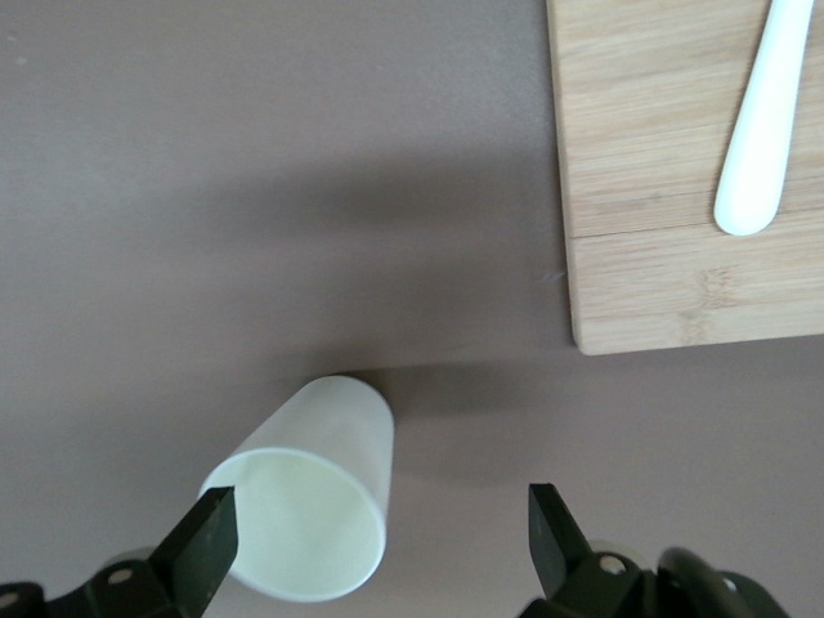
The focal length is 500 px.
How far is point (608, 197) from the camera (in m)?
0.206
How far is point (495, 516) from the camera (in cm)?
27.9
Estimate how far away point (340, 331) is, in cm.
25.4
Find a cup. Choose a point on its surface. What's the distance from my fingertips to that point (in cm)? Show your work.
Where the fingertips would meet: pixel (382, 492), depth ~ 16.4 cm
Cup: pixel (310, 475), depth ~ 25.4 cm
Forward = object depth - fingertip depth = 25.4 - 16.4 = 9.0 cm
Right of the fingertips ~ -4.2 cm
Down from the fingertips ~ 2.5 cm
Total distance = sqrt(forward**2 + right**2 + down**2) = sqrt(9.0**2 + (-4.2)**2 + 2.5**2) = 10.2 cm
